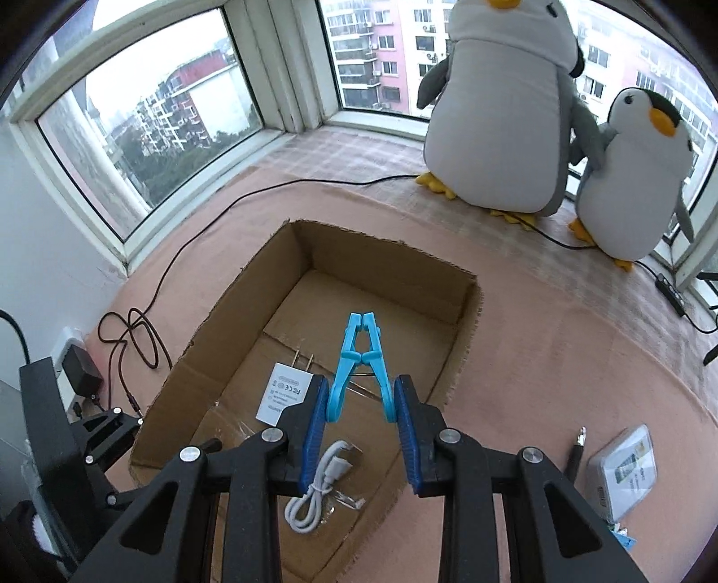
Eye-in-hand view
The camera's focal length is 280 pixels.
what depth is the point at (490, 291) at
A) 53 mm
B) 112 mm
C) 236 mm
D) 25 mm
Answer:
C)
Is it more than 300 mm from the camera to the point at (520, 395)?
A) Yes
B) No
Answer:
B)
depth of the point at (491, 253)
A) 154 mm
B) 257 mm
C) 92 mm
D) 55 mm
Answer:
B)
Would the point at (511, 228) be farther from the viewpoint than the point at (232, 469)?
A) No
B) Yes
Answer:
B)
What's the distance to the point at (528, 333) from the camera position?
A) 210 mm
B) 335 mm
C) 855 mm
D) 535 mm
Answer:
A)
